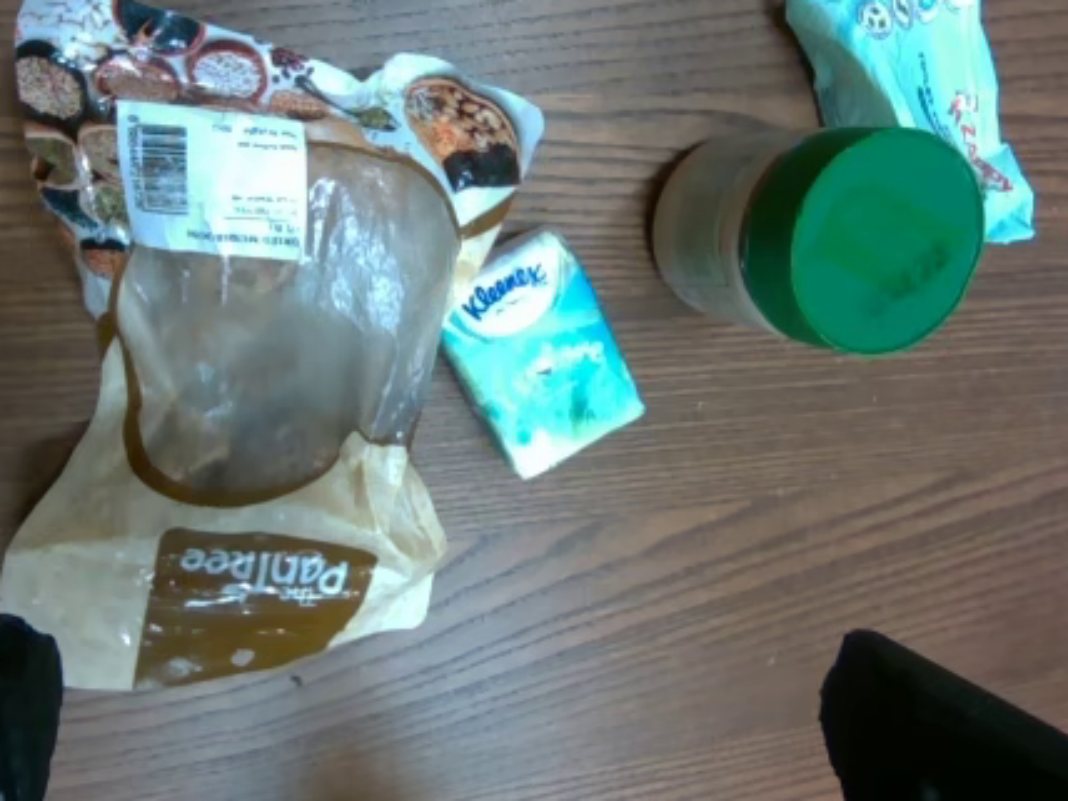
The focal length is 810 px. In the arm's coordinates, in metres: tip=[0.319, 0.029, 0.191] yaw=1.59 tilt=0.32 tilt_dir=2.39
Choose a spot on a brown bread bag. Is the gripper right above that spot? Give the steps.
Brown bread bag: pixel (258, 378)
Where the gripper would land: (316, 372)
Offset right in the picture: about -0.018 m
Offset up in the picture: about -0.004 m
Picture right, in the arm's axes = (cos(yaw), sin(yaw)) = (cos(1.59), sin(1.59)) = (-0.019, 1.000)
Picture up, in the arm's axes = (-sin(yaw), cos(yaw)) = (-1.000, -0.019)
Move = offset right * picture right + offset up * picture up = -0.018 * (-0.019, 1.000) + (-0.004) * (-1.000, -0.019) = (0.004, -0.018) m
Target = tip + move = (0.319, 0.029) + (0.004, -0.018) = (0.323, 0.011) m
Length of the move = sqrt(0.004^2 + (-0.018)^2) = 0.018 m
Lined up (within 0.02 m)? 0.018 < 0.02, so yes
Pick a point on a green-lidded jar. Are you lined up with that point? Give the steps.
Green-lidded jar: pixel (842, 243)
Where the gripper would land: (316, 372)
Offset right in the picture: about 0.146 m
Offset up in the picture: about 0.040 m
Picture right, in the arm's axes = (cos(yaw), sin(yaw)) = (cos(1.59), sin(1.59)) = (-0.019, 1.000)
Picture up, in the arm's axes = (-sin(yaw), cos(yaw)) = (-1.000, -0.019)
Move = offset right * picture right + offset up * picture up = 0.146 * (-0.019, 1.000) + 0.040 * (-1.000, -0.019) = (-0.043, 0.145) m
Target = tip + move = (0.319, 0.029) + (-0.043, 0.145) = (0.276, 0.174) m
Length of the move = sqrt((-0.043)^2 + 0.145^2) = 0.151 m
Lined up (within 0.02 m)? 0.151 >= 0.02, so no
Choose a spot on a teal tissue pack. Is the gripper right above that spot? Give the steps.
Teal tissue pack: pixel (545, 383)
Where the gripper would land: (316, 372)
Offset right in the picture: about 0.078 m
Offset up in the picture: about -0.010 m
Picture right, in the arm's axes = (cos(yaw), sin(yaw)) = (cos(1.59), sin(1.59)) = (-0.019, 1.000)
Picture up, in the arm's axes = (-sin(yaw), cos(yaw)) = (-1.000, -0.019)
Move = offset right * picture right + offset up * picture up = 0.078 * (-0.019, 1.000) + (-0.010) * (-1.000, -0.019) = (0.009, 0.078) m
Target = tip + move = (0.319, 0.029) + (0.009, 0.078) = (0.328, 0.107) m
Length of the move = sqrt(0.009^2 + 0.078^2) = 0.079 m
Lined up (within 0.02 m)? 0.079 >= 0.02, so no
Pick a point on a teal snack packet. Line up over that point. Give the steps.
Teal snack packet: pixel (907, 41)
Where the gripper would land: (316, 372)
Offset right in the picture: about 0.208 m
Offset up in the picture: about 0.107 m
Picture right, in the arm's axes = (cos(yaw), sin(yaw)) = (cos(1.59), sin(1.59)) = (-0.019, 1.000)
Picture up, in the arm's axes = (-sin(yaw), cos(yaw)) = (-1.000, -0.019)
Move = offset right * picture right + offset up * picture up = 0.208 * (-0.019, 1.000) + 0.107 * (-1.000, -0.019) = (-0.111, 0.206) m
Target = tip + move = (0.319, 0.029) + (-0.111, 0.206) = (0.208, 0.235) m
Length of the move = sqrt((-0.111)^2 + 0.206^2) = 0.234 m
Already lined up (within 0.02 m)? 0.234 >= 0.02, so no
